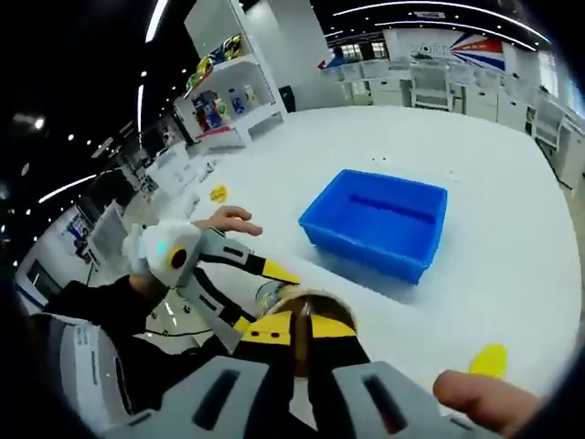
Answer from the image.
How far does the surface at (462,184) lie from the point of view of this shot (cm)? Close to 34.9 centimeters.
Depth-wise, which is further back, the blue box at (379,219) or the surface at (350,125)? The surface at (350,125), I'd say.
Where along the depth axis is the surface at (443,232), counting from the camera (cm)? About 29.6 centimeters from the camera.
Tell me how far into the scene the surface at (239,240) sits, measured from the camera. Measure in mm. Around 477 millimeters.
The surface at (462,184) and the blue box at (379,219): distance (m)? That's roughly 0.257 meters.
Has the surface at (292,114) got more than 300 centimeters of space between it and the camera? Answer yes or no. no
